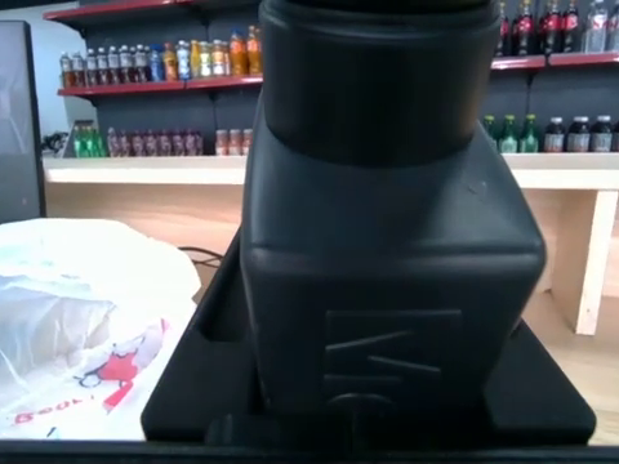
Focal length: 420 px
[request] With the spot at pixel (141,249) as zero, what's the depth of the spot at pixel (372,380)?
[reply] -34.3 cm
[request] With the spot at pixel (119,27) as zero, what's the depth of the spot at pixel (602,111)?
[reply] -33.5 cm
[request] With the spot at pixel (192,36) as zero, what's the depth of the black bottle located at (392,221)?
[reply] -185.4 cm
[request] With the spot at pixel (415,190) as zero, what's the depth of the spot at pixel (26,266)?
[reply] 33.8 cm
